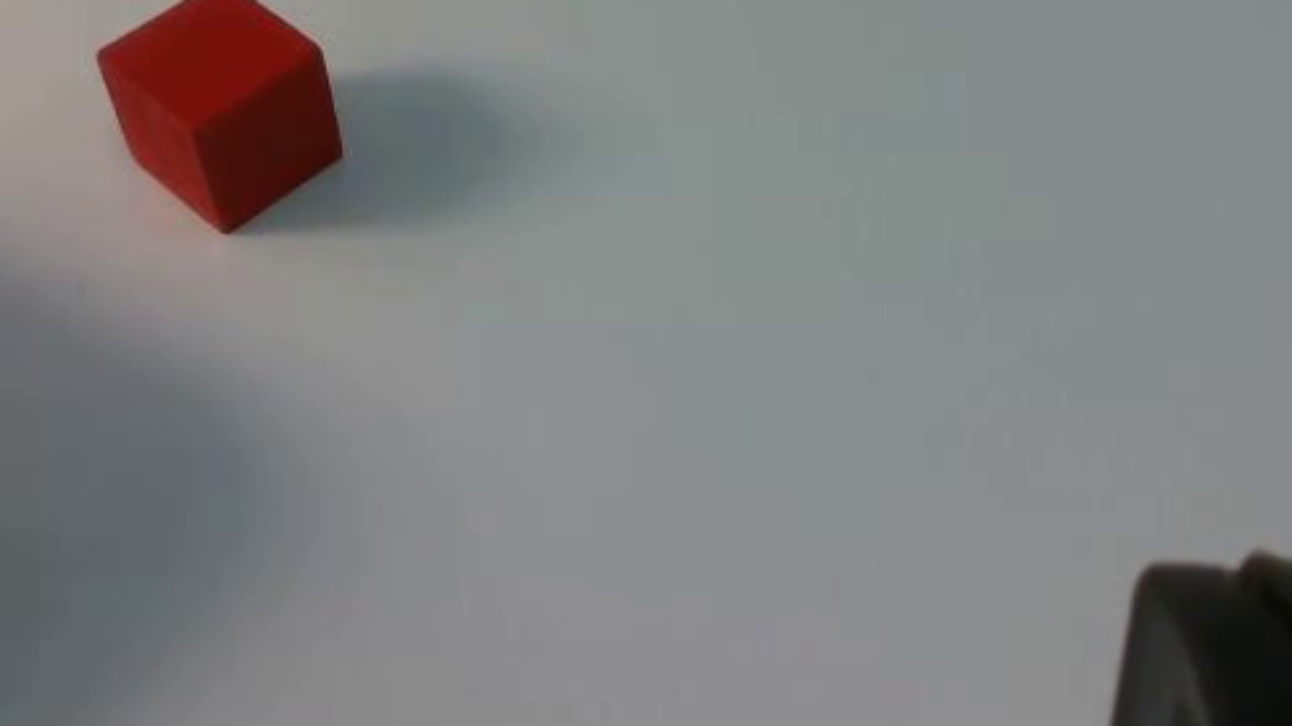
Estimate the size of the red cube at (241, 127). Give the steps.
Real size: about 6.7 cm
Edge pixels: (170, 8), (282, 195)
Size in the image = sqrt((282 - 170)^2 + (195 - 8)^2) = 218 px
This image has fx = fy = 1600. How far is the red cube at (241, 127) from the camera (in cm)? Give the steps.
Distance = focal length * real size / size in the image = 1600 * 6.7 / 218 = 49.2 cm
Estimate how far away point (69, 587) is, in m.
0.429
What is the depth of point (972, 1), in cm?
58.0
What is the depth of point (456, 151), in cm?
53.3
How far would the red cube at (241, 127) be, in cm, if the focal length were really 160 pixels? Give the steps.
Distance = focal length * real size / size in the image = 160 * 6.7 / 218 = 4.9 cm
